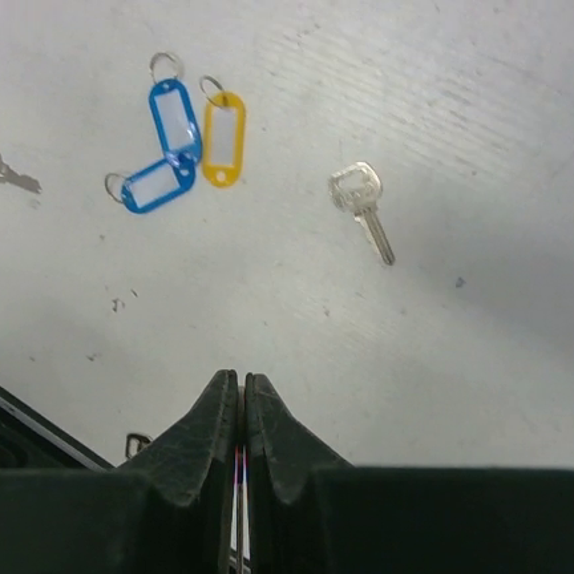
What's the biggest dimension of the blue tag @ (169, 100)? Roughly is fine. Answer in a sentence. Tip to tip, the blue tag @ (169, 100) measures about 4 cm.
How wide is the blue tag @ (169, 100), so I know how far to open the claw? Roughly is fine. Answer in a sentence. The physical width of the blue tag @ (169, 100) comes out to 2 cm.
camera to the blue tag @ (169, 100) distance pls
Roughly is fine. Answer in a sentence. From the viewpoint of this photo, the blue tag @ (169, 100) is 28 cm away.
